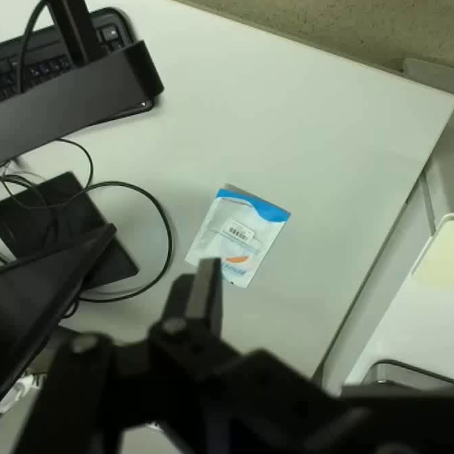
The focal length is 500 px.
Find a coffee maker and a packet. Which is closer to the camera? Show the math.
Coffee maker: at (405, 371), depth ~ 82.0 cm
Packet: at (239, 238), depth ~ 93.6 cm
Compare the depths: 82.0 < 93.6
Closer to the camera: coffee maker
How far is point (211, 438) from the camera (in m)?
0.101
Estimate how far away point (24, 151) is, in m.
0.304
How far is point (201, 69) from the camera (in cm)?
77.6
